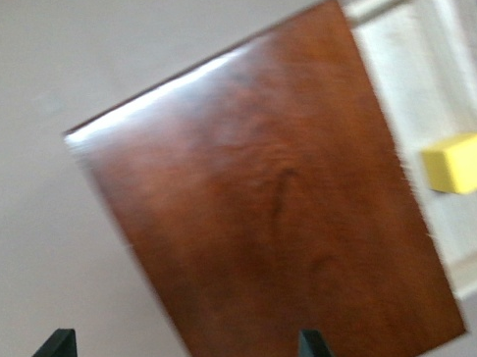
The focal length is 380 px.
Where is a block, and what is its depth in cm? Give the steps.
Position in the image: (464, 163)
Edge pixels: (455, 136), (470, 192)
Span in pixels = √((470 − 455)² + (192 − 136)²) = 58 px
True span ≈ 6.3 cm
Distance = focal length × true span ÷ span in pixels = 380 × 6.3 ÷ 58 = 41.3 cm
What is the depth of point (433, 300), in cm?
36.0
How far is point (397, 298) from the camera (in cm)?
35.9
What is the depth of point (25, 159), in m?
0.531
